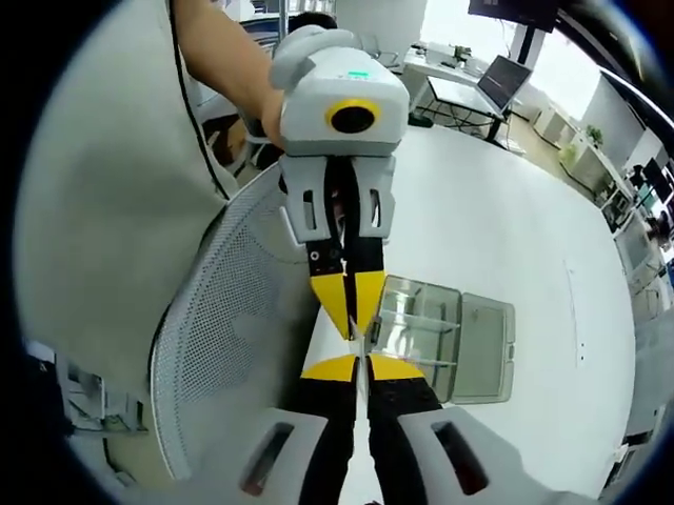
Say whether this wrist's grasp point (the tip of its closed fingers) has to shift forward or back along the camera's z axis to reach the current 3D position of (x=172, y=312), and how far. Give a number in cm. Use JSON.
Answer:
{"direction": "forward", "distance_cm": 3.2}

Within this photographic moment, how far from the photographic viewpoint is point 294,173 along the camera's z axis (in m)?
0.135

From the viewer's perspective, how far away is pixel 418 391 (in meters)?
0.069

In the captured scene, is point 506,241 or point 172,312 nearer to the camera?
point 172,312

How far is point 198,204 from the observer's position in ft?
0.561

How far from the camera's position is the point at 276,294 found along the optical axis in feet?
1.000

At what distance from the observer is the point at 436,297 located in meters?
0.321

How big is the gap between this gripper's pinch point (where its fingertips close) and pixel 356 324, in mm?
19

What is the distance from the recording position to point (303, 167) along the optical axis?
0.137 meters

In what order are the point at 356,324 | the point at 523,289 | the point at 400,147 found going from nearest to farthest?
the point at 356,324
the point at 523,289
the point at 400,147

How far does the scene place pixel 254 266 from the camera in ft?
0.895

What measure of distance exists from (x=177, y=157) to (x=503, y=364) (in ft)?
1.592

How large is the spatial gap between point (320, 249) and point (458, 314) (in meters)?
0.241

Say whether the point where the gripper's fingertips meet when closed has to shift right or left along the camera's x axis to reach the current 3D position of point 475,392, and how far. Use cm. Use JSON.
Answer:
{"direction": "right", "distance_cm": 16.4}

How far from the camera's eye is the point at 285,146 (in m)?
0.122

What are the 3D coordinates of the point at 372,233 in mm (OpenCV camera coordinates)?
(12, -15, 145)

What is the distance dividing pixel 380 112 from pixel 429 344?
306 mm

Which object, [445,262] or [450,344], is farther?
[445,262]

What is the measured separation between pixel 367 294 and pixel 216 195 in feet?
0.611

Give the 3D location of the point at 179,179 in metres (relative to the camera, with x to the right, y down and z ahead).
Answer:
(-0.151, -0.066, 0.140)

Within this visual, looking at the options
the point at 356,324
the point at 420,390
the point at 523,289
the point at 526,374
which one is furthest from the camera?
the point at 523,289

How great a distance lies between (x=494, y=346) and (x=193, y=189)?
441 millimetres

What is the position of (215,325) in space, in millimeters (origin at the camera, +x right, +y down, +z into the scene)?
(-160, 81, 212)

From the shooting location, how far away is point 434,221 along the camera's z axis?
0.416 m

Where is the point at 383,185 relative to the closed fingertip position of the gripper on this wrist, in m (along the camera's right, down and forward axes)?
(0.010, -0.105, 0.022)

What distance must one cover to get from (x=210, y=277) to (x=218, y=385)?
0.131 metres

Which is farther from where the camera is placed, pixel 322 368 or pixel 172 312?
pixel 172 312
